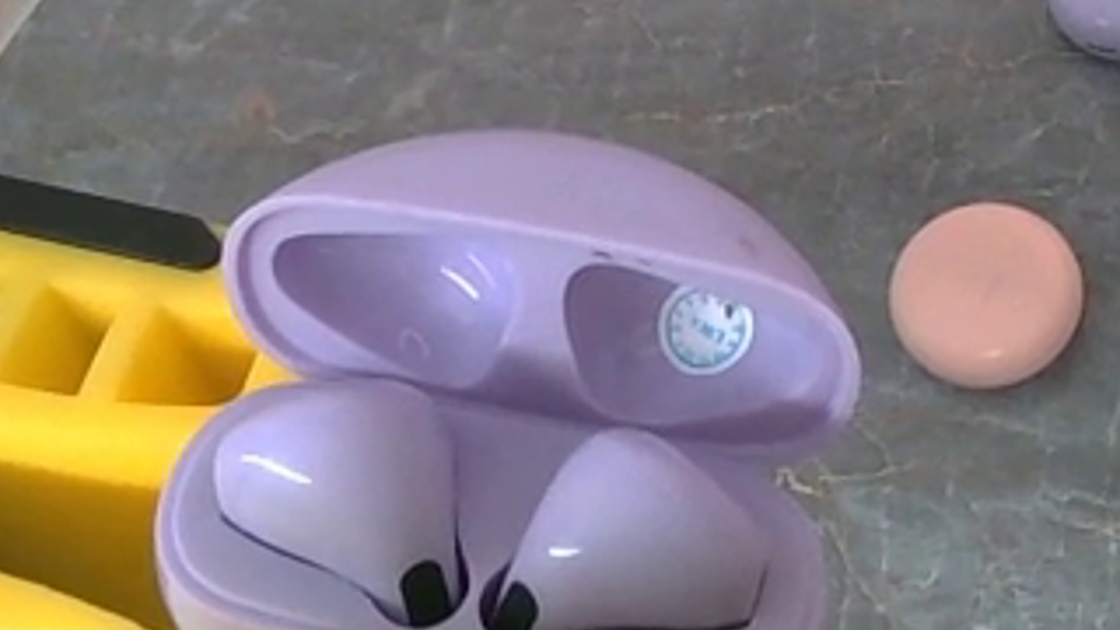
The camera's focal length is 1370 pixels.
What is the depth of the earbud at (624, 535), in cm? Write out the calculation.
Physical size ≈ 1.6 cm
Edges: (523, 545), (756, 522)
Size in the image = sqrt((756 - 523)^2 + (545 - 522)^2) = 234 px
Distance = focal length * physical size / size in the image = 1370 * 1.6 / 234 = 9.4 cm
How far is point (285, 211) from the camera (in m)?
0.098
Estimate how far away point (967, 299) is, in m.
0.351
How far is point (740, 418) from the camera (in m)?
0.104
